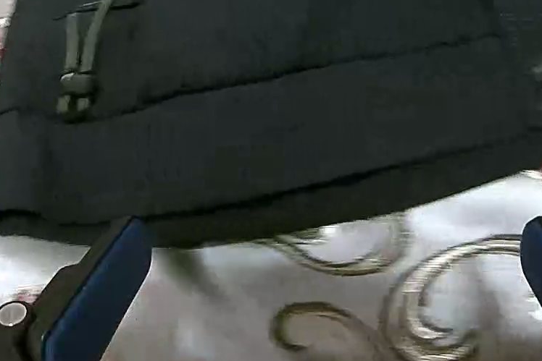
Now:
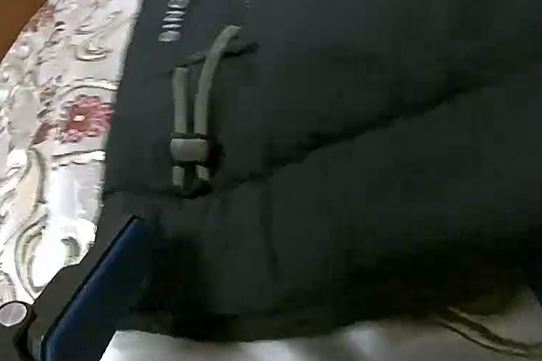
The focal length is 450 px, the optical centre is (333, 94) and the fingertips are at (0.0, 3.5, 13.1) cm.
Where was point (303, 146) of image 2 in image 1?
[173, 92]
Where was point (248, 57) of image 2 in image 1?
[132, 11]
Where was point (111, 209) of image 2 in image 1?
[4, 128]
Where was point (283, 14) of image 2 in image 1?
out of view
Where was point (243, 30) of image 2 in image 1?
out of view
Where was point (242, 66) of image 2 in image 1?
[126, 18]
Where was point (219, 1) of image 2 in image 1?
out of view
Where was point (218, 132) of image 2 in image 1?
[99, 71]
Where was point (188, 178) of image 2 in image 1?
[71, 106]
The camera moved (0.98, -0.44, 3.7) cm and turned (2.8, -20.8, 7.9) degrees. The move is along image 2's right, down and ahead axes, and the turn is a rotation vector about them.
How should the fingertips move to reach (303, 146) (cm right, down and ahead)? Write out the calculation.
Match in image 1: (173, 92)
Lens distortion: too large to triangulate
Estimated depth: about 12.5 cm
Right of the camera = (x - centre x) * depth / focal length = (303 - 333) * 12.5 / 450 = -0.8 cm
Down from the camera = (y - centre y) * depth / focal length = (146 - 94) * 12.5 / 450 = 1.4 cm
Offset = (right, down, depth) - fingertips = (-0.8, 1.4, 12.5) - (0.0, 3.5, 13.1) = (-0.8, -2.1, -0.6) cm
Would the fingertips close on that exact spot? no
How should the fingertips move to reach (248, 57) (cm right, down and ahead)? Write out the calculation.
Match in image 1: (132, 11)
Lens distortion: too large to triangulate
Estimated depth: about 14.9 cm
Right of the camera = (x - centre x) * depth / focal length = (248 - 333) * 14.9 / 450 = -2.8 cm
Down from the camera = (y - centre y) * depth / focal length = (57 - 94) * 14.9 / 450 = -1.2 cm
Offset = (right, down, depth) - fingertips = (-2.8, -1.2, 14.9) - (0.0, 3.5, 13.1) = (-2.8, -4.7, 1.8) cm
Would the fingertips close on that exact spot? no
